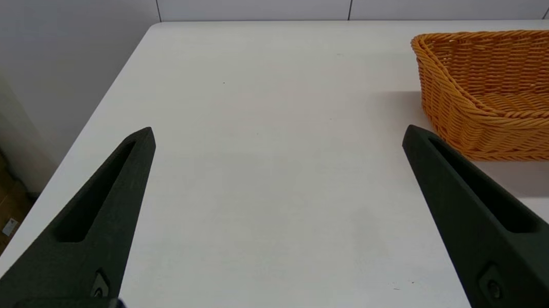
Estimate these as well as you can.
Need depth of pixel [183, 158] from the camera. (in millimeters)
390mm

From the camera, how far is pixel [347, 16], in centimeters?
68.8cm

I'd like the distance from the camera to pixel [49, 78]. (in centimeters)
74.3cm

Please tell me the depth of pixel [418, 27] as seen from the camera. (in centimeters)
67.4cm

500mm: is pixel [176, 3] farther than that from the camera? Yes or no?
yes

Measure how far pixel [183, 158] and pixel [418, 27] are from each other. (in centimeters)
55.3cm

